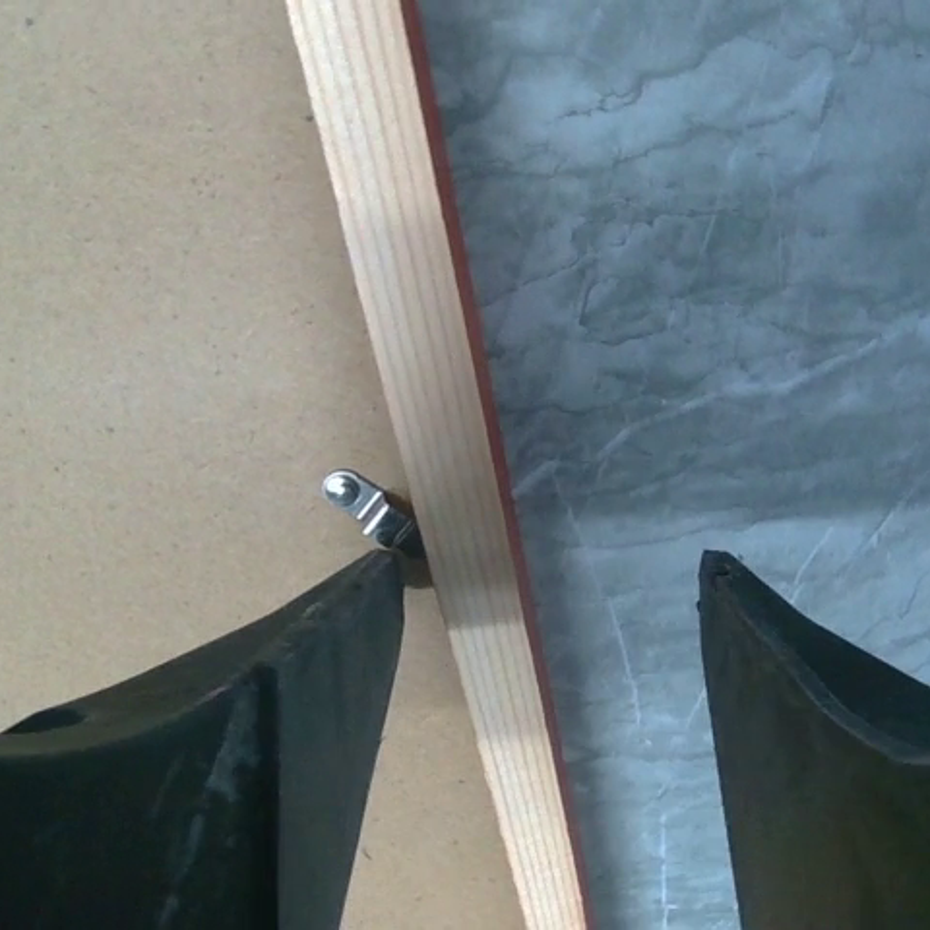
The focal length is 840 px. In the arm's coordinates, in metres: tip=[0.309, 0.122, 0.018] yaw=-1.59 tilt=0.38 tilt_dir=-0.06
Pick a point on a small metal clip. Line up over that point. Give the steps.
Small metal clip: at (376, 508)
Spot straight below the gripper: (546, 525)
Error right in the image ≈ -0.029 m
Error up in the image ≈ 0.010 m
Image right, in the arm's axes = (cos(yaw), sin(yaw)) = (cos(-1.59), sin(-1.59)) = (-0.019, -1.000)
Image up, in the arm's axes = (-sin(yaw), cos(yaw)) = (1.000, -0.019)
Move = error right * image right + error up * image up = -0.029 * (-0.019, -1.000) + 0.010 * (1.000, -0.019) = (0.011, 0.029) m
Goal = tip + move = (0.309, 0.122) + (0.011, 0.029) = (0.320, 0.151) m
Distance to move = sqrt(0.011^2 + 0.029^2) = 0.031 m
Lined up before moving (within 0.02 m)? 0.031 >= 0.02, so no
